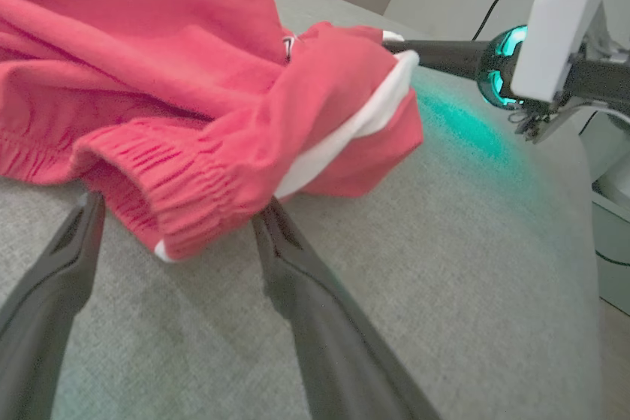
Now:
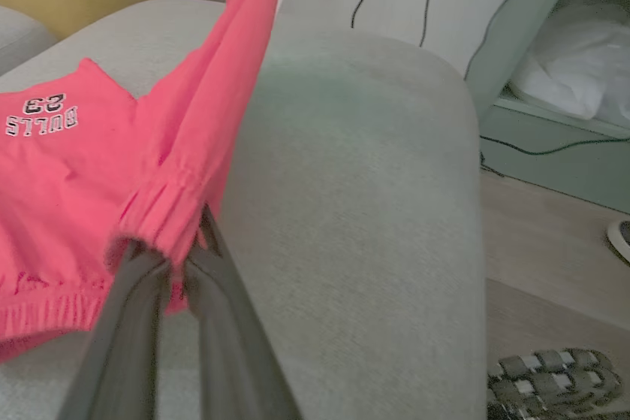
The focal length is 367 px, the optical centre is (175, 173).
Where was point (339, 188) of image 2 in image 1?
[462, 175]
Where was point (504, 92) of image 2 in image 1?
[593, 187]
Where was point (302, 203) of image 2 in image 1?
[419, 173]
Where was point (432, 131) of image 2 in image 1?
[560, 163]
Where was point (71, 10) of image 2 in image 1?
out of view
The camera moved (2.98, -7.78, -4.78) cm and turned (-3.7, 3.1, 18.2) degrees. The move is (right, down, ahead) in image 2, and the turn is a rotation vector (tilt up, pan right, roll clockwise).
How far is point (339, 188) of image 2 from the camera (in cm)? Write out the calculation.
Same point in image 1: (462, 175)
Lens distortion: too large to triangulate
Depth by eye ≈ 27.6 cm
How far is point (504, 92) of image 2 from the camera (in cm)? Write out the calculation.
Same point in image 1: (593, 187)
Lens distortion: too large to triangulate
Depth by eye ≈ 63.4 cm
